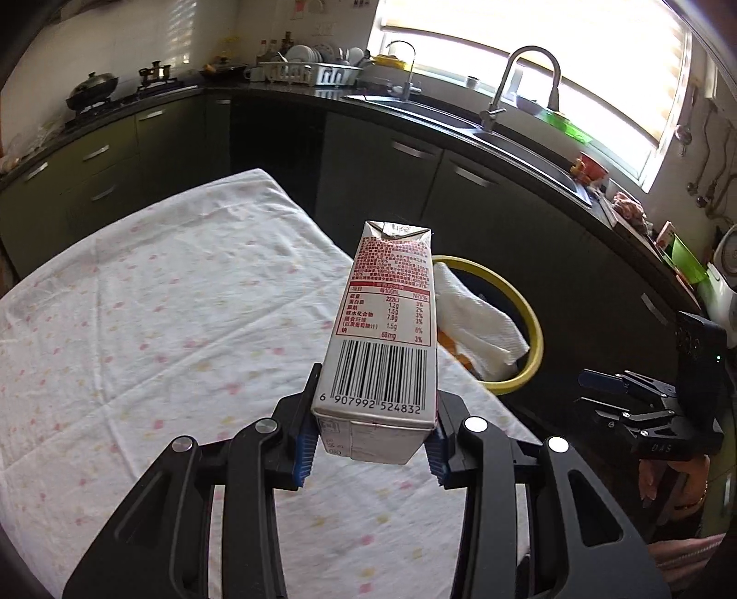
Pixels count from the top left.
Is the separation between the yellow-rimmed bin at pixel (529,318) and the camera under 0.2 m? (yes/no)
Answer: No.
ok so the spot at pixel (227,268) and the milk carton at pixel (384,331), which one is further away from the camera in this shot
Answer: The spot at pixel (227,268), I'd say.
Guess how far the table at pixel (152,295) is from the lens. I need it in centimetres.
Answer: Roughly 22.5 cm.
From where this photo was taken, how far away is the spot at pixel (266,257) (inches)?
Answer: It's roughly 11.4 in from the lens.
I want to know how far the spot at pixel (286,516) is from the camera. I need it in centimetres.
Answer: I'd estimate 13.8 cm.
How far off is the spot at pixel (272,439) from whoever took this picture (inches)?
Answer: Maybe 2.8 in.
